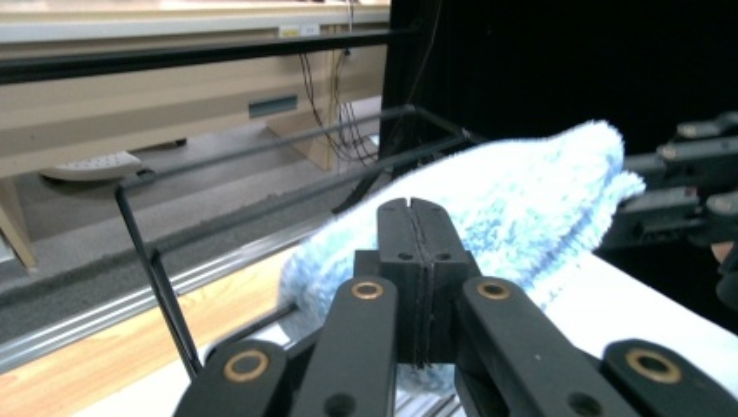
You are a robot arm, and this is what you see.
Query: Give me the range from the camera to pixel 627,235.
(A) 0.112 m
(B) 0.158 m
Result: B
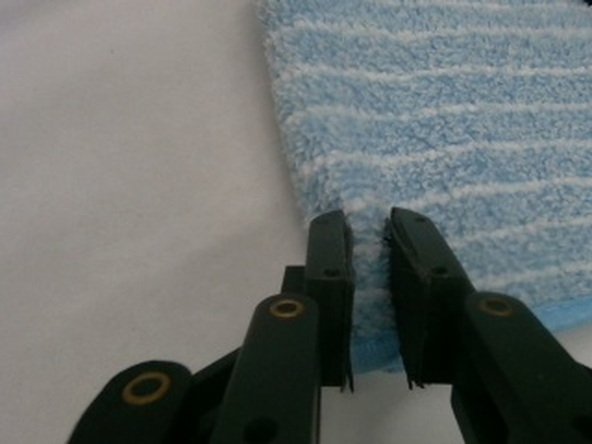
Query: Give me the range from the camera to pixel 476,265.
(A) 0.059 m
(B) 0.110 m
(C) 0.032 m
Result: B
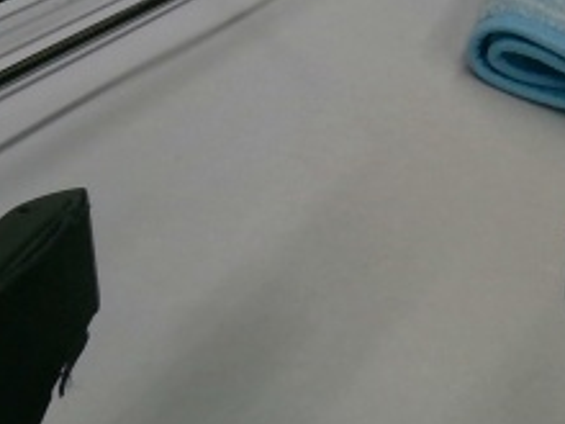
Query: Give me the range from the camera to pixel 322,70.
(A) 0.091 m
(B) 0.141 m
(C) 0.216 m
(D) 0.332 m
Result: C
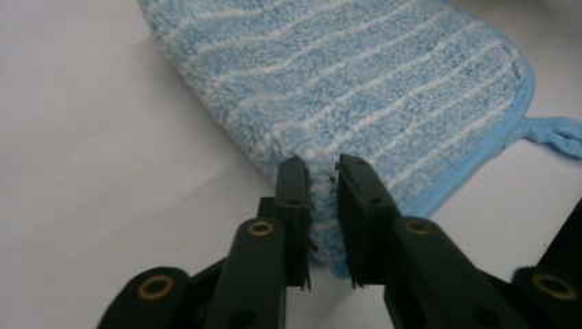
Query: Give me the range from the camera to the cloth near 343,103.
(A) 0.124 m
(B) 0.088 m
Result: A
